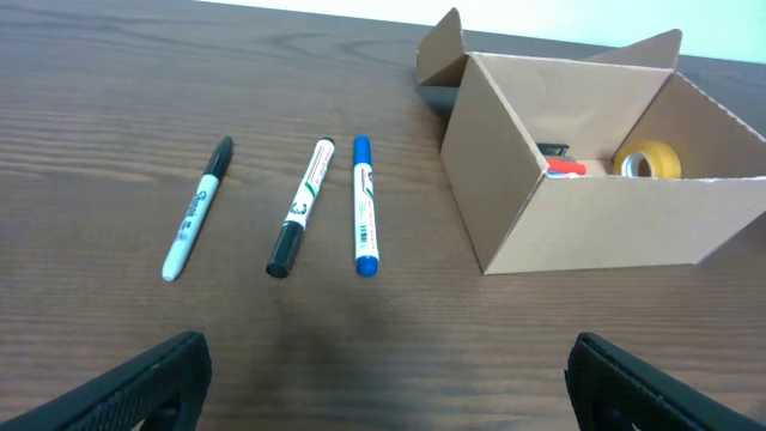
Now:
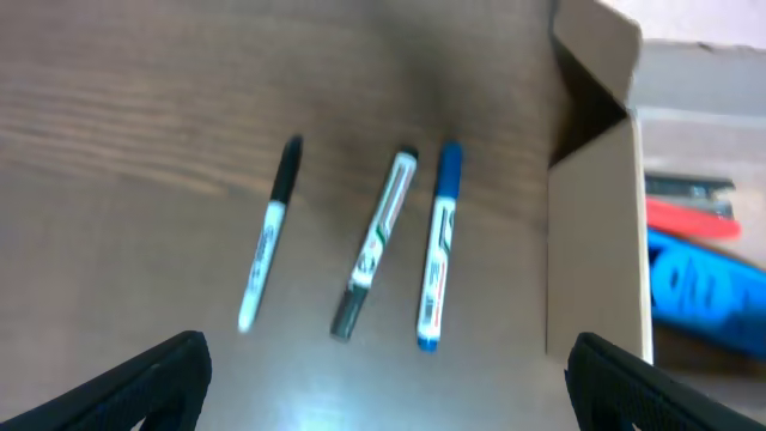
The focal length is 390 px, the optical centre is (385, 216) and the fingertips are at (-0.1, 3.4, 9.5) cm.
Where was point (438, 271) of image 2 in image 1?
[366, 207]
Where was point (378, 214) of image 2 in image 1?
[306, 176]
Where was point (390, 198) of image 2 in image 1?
[314, 164]
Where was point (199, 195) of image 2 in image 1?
[129, 183]
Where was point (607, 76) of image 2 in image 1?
[449, 53]
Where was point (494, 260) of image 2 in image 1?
[413, 210]
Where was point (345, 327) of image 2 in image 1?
[285, 257]
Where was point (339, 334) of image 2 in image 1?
[279, 263]
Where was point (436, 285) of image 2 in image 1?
[366, 217]
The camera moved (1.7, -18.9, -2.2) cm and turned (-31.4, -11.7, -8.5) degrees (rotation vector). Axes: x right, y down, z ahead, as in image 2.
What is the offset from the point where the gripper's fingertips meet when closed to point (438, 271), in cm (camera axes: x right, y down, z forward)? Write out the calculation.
Same point in image 1: (366, 207)
Lens distortion: small
Corrected for the turn = (366, 207) rotated by (31.4, 11.7, 8.5) degrees = (473, -33)
Disparity in y = -33 - 271 = -304 px
Pixels from centre = -33 - 216 = -249 px
Depth = (focal length × move down - pixels from centre × move ahead) / disparity = (390 × (-18.9) - (-249) × (-2.2)) / (-304) = (-7371 - 547.8) / (-304) = -7918.8 / (-304) = 26.0 cm
Right of the camera = (x - centre x) × depth / focal length = (438 - 385) × 26.0 / 390 = 3.5 cm
Down from the camera = (y - centre y) × depth / focal length = (271 - 216) × 26.0 / 390 = 3.7 cm
Offset = (right, down, depth) - fingertips = (3.5, 3.7, 26.0) - (-0.1, 3.4, 9.5) = (3.6, 0.3, 16.5) cm
Between the fingers? no
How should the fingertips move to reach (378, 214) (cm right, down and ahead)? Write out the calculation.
Same point in image 1: (306, 176)
Lens distortion: small
Corrected for the turn = (306, 176) rotated by (31.4, 11.7, 8.5) degrees = (406, -85)
Disparity in y = -85 - 214 = -299 px
Pixels from centre = -85 - 216 = -301 px
Depth = (focal length × move down - pixels from centre × move ahead) / disparity = (390 × (-18.9) - (-301) × (-2.2)) / (-299) = (-7371 - 662.2) / (-299) = -8033.2 / (-299) = 26.9 cm
Right of the camera = (x - centre x) × depth / focal length = (378 - 385) × 26.9 / 390 = -0.5 cm
Down from the camera = (y - centre y) × depth / focal length = (214 - 216) × 26.9 / 390 = -0.1 cm
Offset = (right, down, depth) - fingertips = (-0.5, -0.1, 26.9) - (-0.1, 3.4, 9.5) = (-0.4, -3.5, 17.4) cm
Between the fingers? no
